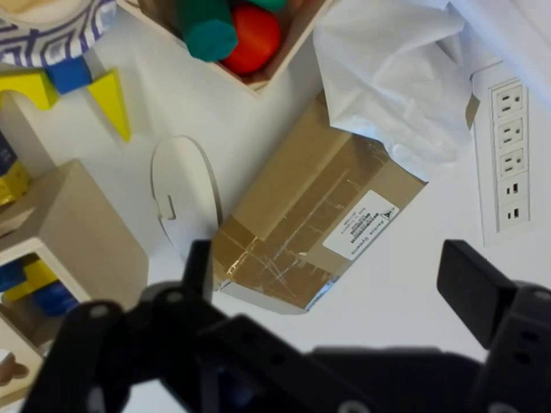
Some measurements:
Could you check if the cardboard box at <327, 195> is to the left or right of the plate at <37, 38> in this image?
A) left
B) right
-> B
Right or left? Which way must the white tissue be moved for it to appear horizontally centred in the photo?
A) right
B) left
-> B
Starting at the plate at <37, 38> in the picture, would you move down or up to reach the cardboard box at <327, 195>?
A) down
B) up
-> A
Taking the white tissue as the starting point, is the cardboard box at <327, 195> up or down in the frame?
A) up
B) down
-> B
